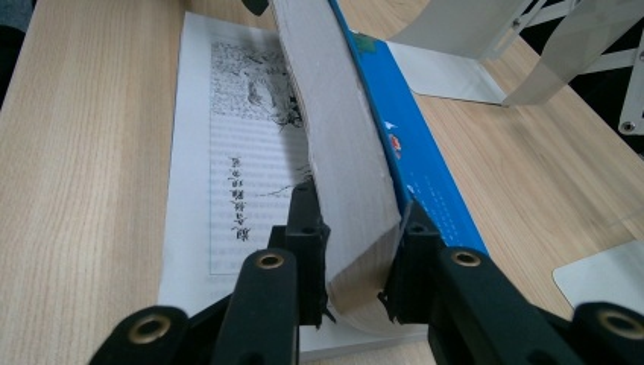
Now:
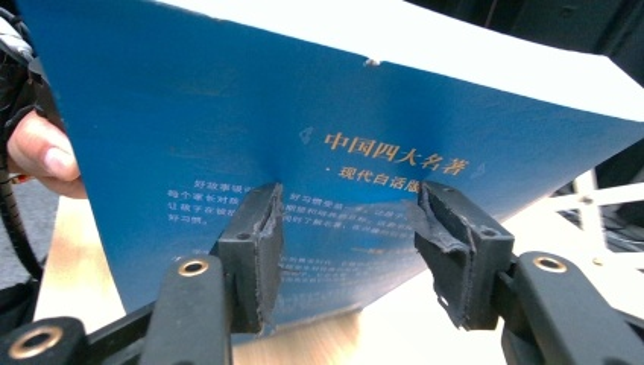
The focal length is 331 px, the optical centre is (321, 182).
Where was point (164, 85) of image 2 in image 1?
moved
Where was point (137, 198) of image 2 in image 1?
moved
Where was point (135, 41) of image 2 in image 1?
moved
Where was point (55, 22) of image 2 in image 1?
moved
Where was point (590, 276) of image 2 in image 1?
[604, 161]
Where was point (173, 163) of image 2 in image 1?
moved
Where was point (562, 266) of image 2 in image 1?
on the gripper
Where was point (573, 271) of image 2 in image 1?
on the gripper
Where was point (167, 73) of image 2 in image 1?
moved
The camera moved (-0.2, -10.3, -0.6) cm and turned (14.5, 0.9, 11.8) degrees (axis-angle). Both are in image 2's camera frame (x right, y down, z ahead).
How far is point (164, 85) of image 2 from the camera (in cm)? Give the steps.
Match in image 1: it moved, so can't triangulate
Depth: about 8.6 cm
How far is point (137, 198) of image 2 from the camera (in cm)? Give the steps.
Match in image 1: it moved, so can't triangulate
Depth: about 11.6 cm
